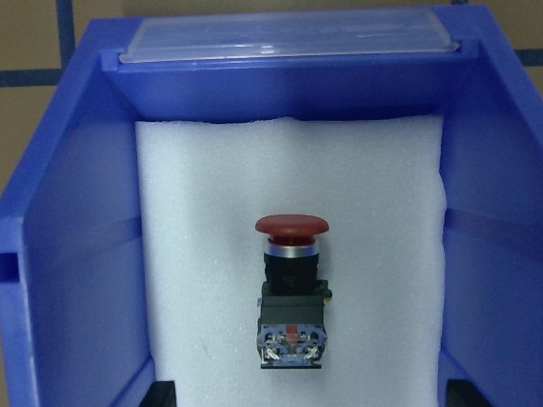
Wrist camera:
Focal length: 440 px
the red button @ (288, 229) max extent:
1.4 inches
